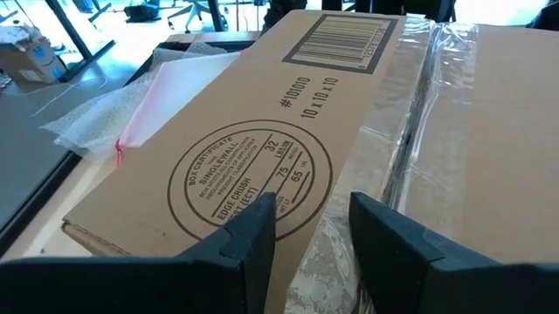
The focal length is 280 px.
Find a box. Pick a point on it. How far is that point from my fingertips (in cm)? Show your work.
Where the fingertips would meet: pixel (308, 208), depth ~ 11.0 cm
Box: pixel (30, 61), depth ~ 223.6 cm
Forward = object depth - fingertip depth = 223.6 - 11.0 = 212.6 cm
Right of the fingertips ~ -202.5 cm
Down from the fingertips ~ -80.4 cm
Distance = sqrt(forward**2 + right**2 + down**2) = sqrt(212.6**2 + (-202.5)**2 + (-80.4)**2) = 304.4 cm
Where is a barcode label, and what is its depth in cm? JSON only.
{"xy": [342, 44], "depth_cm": 21.6}
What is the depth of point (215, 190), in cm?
13.1
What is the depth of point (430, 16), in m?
0.491
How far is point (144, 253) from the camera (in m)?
0.112
